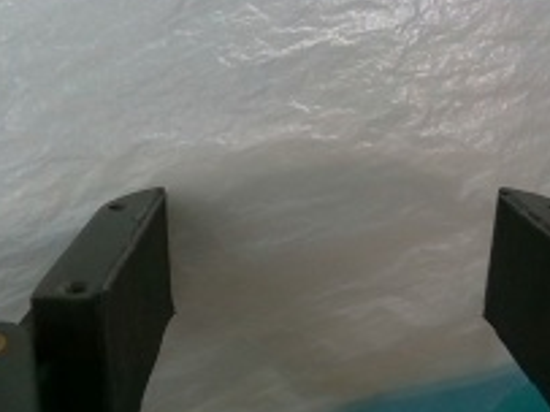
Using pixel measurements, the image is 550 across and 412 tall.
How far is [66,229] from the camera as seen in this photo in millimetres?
132

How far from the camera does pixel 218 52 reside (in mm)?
149

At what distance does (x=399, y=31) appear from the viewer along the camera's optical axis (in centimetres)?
15.4

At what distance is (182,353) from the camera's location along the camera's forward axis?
13.6 centimetres

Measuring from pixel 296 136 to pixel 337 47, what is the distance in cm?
3.2

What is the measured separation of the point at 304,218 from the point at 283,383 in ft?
0.13

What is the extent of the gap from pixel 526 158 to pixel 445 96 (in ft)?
0.08

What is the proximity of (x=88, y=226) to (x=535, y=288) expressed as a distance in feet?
0.23

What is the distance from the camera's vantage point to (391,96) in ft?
0.47

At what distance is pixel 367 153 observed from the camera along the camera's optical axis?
0.13 m

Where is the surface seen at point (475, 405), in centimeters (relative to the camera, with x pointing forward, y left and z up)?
(13.4, -4.6, -4.5)

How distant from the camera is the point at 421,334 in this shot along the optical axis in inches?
5.22

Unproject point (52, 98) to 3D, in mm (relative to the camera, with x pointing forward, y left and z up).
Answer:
(148, 56, 27)

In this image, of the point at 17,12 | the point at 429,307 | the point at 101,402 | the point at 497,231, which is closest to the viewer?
the point at 101,402

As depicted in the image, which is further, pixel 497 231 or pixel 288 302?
pixel 288 302

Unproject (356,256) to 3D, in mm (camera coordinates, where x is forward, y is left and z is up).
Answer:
(133, -18, -11)

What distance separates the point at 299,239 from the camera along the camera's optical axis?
13.2 centimetres

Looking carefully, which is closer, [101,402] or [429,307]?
[101,402]

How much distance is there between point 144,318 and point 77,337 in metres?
0.02

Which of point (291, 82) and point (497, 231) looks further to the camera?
point (291, 82)

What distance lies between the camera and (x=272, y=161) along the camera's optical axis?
0.426 ft

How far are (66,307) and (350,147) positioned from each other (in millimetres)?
80

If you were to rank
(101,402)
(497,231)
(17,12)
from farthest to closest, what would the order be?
(17,12)
(497,231)
(101,402)
